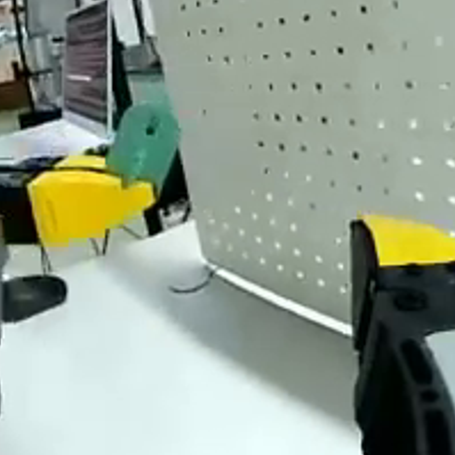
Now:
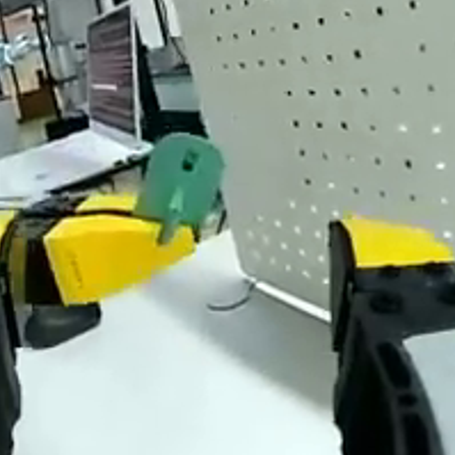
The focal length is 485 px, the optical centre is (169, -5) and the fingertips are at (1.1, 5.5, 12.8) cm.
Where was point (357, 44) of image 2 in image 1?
[316, 45]
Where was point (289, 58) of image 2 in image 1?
[252, 55]
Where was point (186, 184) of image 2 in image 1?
[148, 146]
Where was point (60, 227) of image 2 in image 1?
[41, 178]
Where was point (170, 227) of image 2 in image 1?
[131, 178]
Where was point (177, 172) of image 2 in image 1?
[141, 136]
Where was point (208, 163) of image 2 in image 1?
[167, 127]
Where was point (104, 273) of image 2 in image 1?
[75, 219]
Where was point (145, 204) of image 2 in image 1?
[113, 162]
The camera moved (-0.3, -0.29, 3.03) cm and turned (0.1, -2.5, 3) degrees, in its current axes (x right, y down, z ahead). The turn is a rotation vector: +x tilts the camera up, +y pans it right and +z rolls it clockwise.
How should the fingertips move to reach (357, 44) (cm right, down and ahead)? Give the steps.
Same point in image 1: (316, 45)
Lens distortion: too large to triangulate
Depth ≈ 30.1 cm
Right of the camera ≈ 12.4 cm
Down from the camera ≈ 3.3 cm
Offset = (right, down, depth) − fingertips = (12.4, 3.3, 30.1) − (1.1, 5.5, 12.8) = (11.3, -2.2, 17.3) cm
Between the fingers? no
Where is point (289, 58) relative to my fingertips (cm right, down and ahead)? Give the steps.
Same point in image 1: (252, 55)
Lens distortion: too large to triangulate
Depth ≈ 36.1 cm
Right of the camera ≈ 9.2 cm
Down from the camera ≈ 4.8 cm
Offset = (right, down, depth) − fingertips = (9.2, 4.8, 36.1) − (1.1, 5.5, 12.8) = (8.1, -0.7, 23.3) cm
Between the fingers? no
